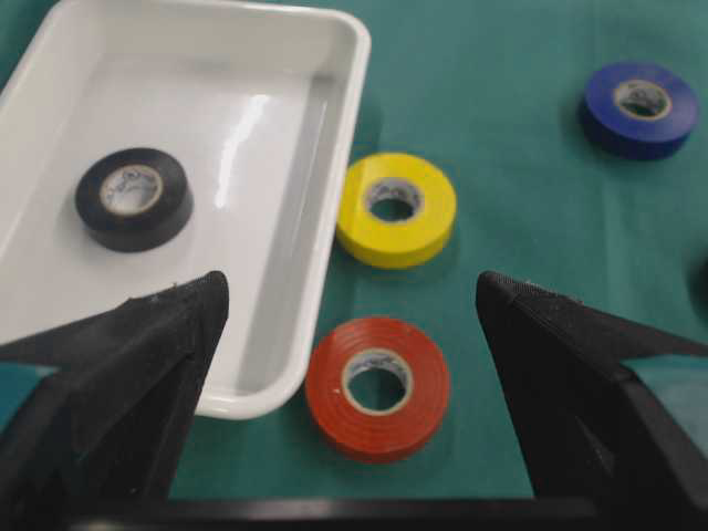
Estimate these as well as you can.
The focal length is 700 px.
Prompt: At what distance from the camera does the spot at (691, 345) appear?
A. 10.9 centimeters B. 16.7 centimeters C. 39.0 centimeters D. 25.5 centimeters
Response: A

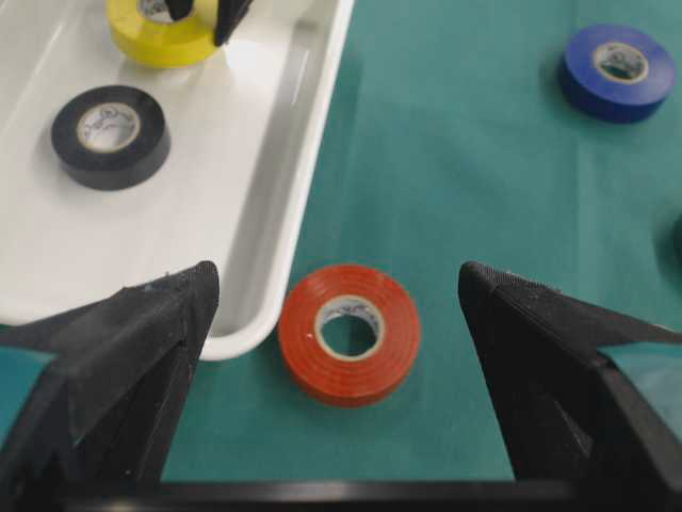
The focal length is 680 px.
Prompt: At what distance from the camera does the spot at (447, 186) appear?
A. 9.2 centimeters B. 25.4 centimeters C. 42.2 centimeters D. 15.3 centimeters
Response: C

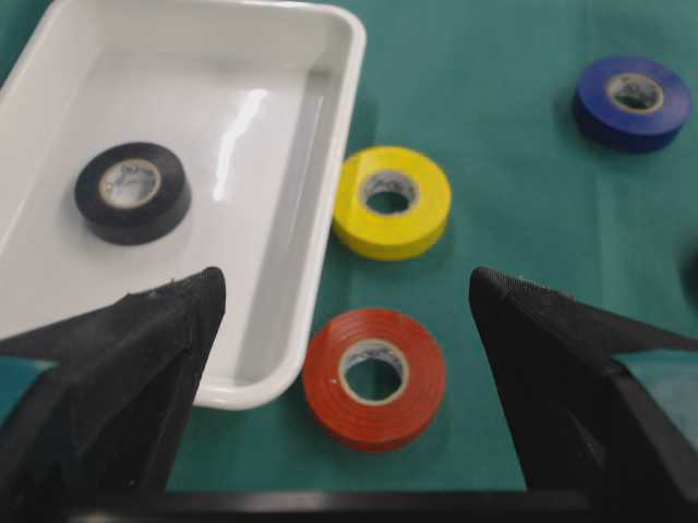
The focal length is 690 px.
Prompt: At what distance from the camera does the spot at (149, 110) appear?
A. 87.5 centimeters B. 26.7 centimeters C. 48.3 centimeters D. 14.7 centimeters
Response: C

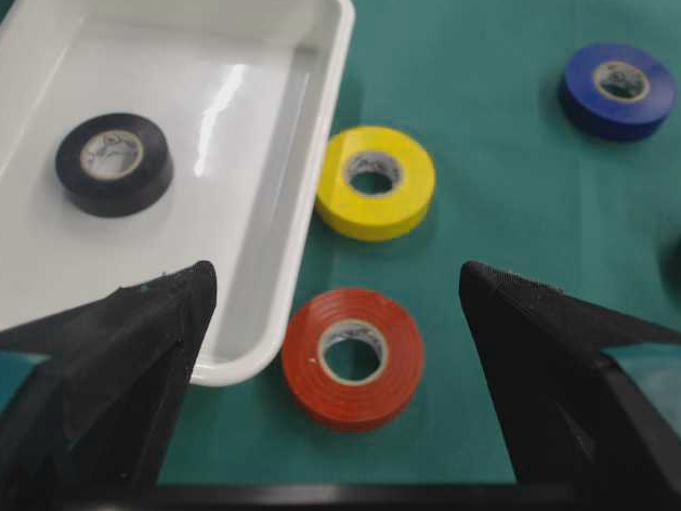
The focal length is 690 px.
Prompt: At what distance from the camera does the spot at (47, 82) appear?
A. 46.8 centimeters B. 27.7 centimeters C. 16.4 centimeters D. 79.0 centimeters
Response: A

